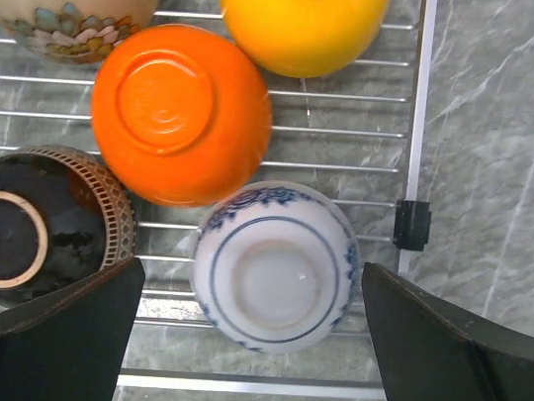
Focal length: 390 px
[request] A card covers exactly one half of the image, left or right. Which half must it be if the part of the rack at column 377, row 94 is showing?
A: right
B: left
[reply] B
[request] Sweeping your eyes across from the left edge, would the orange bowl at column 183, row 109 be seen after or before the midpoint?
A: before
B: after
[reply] A
